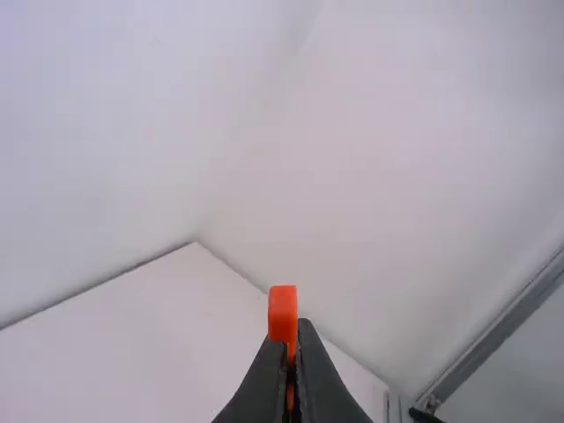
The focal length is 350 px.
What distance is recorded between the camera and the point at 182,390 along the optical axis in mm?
583

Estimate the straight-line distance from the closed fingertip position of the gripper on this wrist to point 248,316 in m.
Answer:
0.813

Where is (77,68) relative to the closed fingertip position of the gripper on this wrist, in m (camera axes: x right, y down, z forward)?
(-0.243, -0.203, 0.296)

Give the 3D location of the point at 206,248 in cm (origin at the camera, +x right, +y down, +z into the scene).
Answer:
(-25.0, 10.2, 103.8)

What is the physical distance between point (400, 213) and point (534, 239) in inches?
12.34

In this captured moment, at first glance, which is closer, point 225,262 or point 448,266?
point 448,266

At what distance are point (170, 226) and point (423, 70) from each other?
2.373 feet

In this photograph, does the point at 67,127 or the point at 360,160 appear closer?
the point at 67,127

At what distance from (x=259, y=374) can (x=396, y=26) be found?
37.07 inches

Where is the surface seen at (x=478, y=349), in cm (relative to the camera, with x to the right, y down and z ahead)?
(46.7, 33.3, 84.3)

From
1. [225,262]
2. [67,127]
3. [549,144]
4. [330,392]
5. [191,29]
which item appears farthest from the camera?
[225,262]

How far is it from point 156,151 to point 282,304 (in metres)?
0.605

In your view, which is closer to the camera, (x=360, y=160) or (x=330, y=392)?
(x=330, y=392)

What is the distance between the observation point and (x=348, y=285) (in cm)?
94.7

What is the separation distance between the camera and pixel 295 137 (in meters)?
0.930

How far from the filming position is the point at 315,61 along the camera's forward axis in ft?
2.915

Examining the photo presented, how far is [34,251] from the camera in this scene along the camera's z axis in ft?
1.626

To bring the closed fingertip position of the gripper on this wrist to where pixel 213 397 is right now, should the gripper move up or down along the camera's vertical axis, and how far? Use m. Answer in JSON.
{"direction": "down", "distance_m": 0.290}

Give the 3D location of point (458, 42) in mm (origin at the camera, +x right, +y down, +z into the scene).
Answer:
(395, -402, 795)

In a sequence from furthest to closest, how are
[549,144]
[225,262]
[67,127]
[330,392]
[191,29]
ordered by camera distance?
[225,262] → [549,144] → [191,29] → [67,127] → [330,392]

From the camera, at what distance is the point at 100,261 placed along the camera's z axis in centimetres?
66.3

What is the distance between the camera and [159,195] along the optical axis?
719mm

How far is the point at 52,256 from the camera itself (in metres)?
0.534

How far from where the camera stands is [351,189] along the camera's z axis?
35.85 inches

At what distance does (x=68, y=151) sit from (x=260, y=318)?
605 millimetres

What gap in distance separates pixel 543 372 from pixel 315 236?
0.647 meters

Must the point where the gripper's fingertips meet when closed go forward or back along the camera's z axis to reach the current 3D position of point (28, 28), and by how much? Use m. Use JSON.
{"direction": "forward", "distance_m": 0.228}
